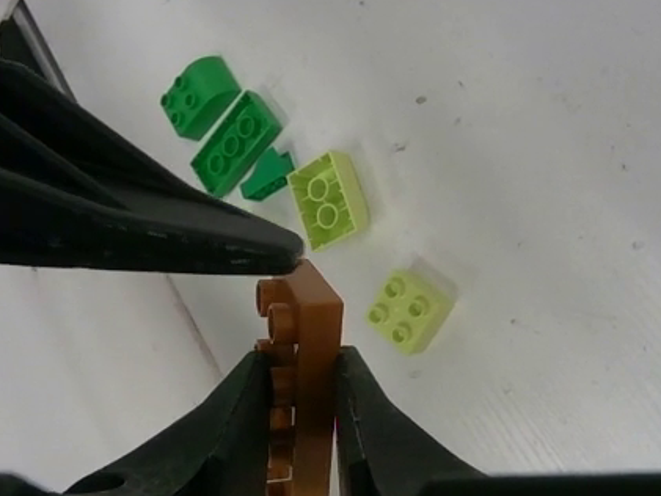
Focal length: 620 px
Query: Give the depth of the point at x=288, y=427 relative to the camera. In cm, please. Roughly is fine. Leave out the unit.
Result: 14
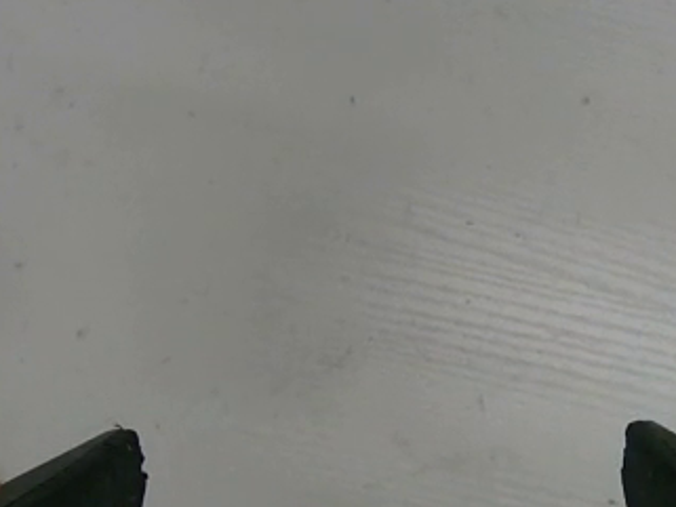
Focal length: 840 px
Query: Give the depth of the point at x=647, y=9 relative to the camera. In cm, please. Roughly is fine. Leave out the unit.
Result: 32
